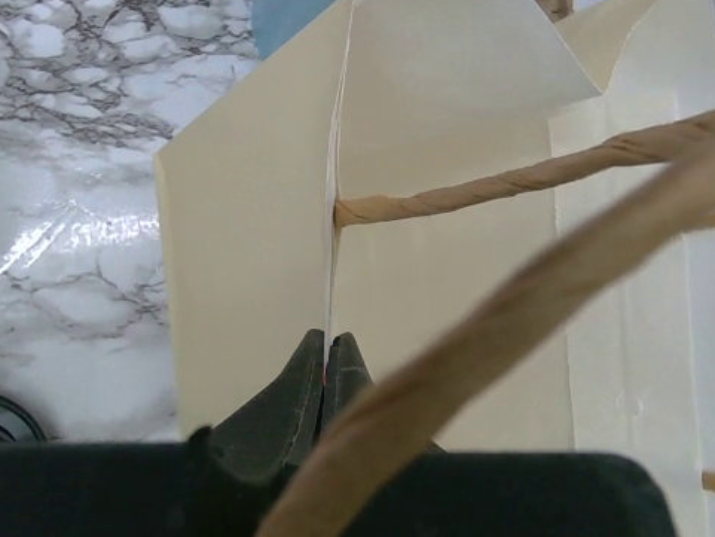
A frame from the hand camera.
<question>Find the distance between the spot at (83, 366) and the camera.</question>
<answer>I'd estimate 364 millimetres.</answer>
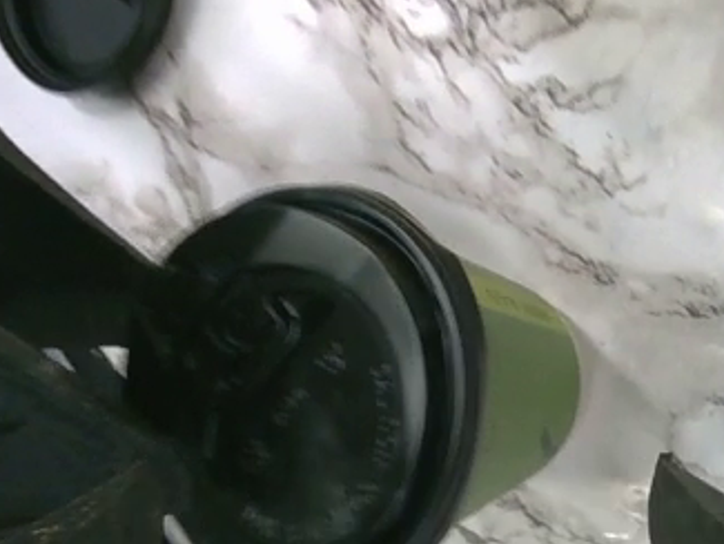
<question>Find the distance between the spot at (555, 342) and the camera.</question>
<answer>I'd estimate 248 millimetres.</answer>
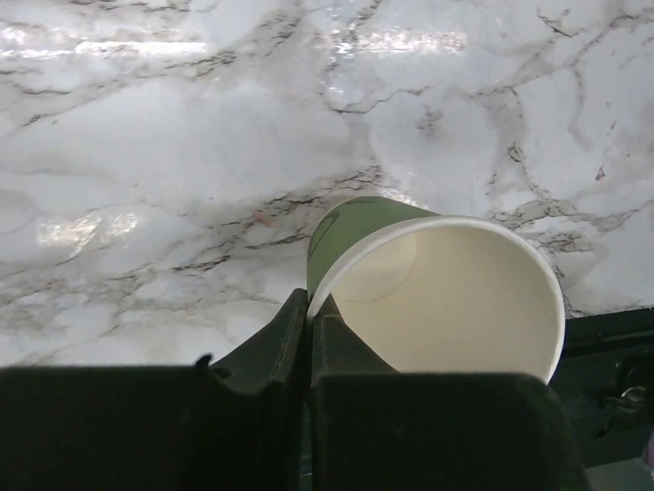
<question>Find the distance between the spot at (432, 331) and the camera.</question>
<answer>I'd estimate 189 millimetres.</answer>
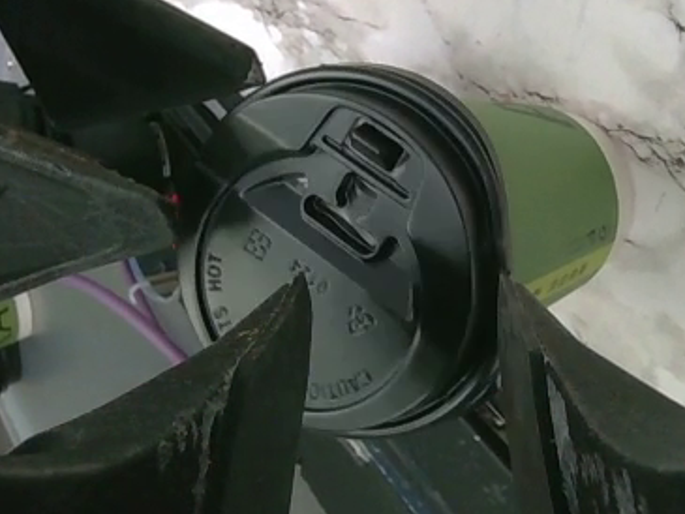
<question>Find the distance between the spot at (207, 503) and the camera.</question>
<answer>I'd estimate 86 millimetres.</answer>
